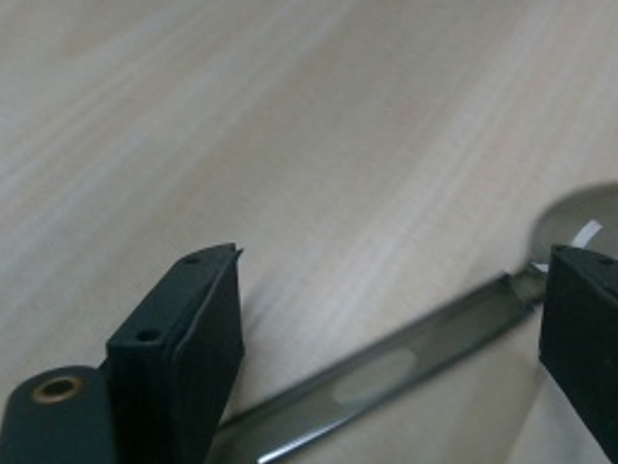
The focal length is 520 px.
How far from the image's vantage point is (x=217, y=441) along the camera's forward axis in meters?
0.10

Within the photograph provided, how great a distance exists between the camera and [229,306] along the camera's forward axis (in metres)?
0.09

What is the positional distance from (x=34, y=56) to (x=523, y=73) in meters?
0.14

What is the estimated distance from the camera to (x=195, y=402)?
73 mm

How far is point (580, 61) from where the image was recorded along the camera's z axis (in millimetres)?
154

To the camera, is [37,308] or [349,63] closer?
[37,308]

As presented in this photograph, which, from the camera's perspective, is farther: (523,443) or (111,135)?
(111,135)

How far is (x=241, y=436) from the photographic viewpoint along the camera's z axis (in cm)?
10.2

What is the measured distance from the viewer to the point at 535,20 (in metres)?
0.16

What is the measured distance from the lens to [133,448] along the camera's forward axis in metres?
0.07

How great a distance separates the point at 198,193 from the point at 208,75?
39mm

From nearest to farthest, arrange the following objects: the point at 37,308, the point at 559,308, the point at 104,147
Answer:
the point at 559,308
the point at 37,308
the point at 104,147

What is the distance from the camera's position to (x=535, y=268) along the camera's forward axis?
120 millimetres

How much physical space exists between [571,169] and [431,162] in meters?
0.04

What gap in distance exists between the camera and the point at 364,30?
0.16 meters

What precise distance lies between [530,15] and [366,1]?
2.08 inches

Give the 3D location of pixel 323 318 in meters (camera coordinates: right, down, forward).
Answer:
(0.003, 0.019, 0.114)

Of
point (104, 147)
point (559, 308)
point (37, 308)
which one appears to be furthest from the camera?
point (104, 147)

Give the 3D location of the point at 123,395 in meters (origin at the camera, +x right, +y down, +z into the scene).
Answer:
(-0.023, 0.021, 0.067)

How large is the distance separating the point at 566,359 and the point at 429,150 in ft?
0.23

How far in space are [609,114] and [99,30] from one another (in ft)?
0.49

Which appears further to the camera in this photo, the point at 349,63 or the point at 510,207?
the point at 349,63

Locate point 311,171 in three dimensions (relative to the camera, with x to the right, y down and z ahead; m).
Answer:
(0.001, -0.015, 0.133)
